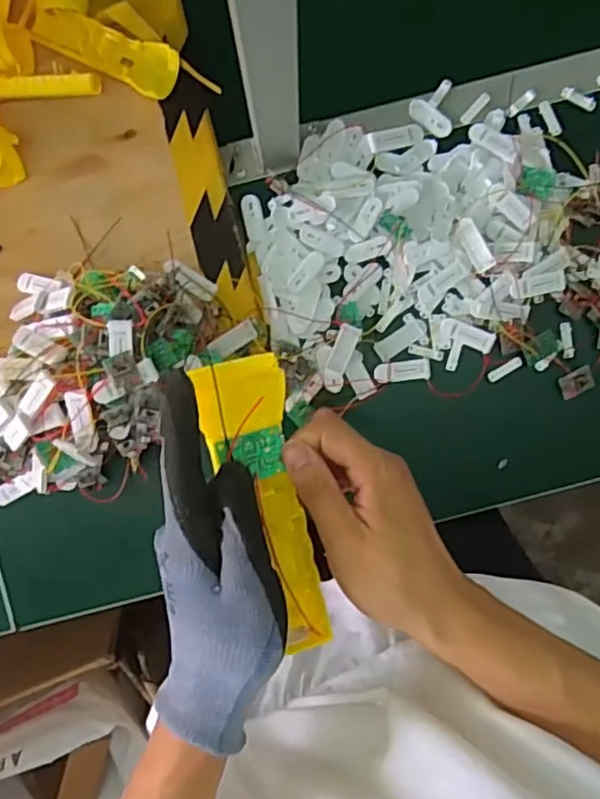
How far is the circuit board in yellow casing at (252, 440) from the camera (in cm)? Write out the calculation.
Endpoints: (232, 360), (301, 650)
Real size ≈ 16.3 cm
Size in the image = √((301 - 232)² + (650 - 360)²) = 298 px
Focal length ≈ 640 px
Distance = focal length × real size / size in the image = 640 × 16.3 / 298 = 35.0 cm
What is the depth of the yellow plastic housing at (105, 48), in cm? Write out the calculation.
Endpoints: (35, 11), (176, 82)
Real size ≈ 15.7 cm
Size in the image = √((176 - 35)² + (82 - 11)²) = 158 px
Distance = focal length × real size / size in the image = 640 × 15.7 / 158 = 63.6 cm
